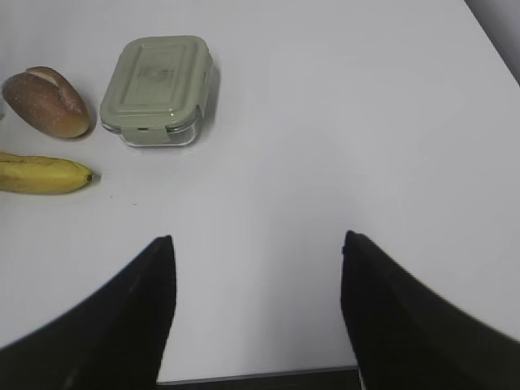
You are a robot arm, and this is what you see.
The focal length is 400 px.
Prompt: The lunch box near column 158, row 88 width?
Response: Roughly 10.7 centimeters

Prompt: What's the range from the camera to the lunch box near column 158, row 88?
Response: Roughly 41.6 centimeters

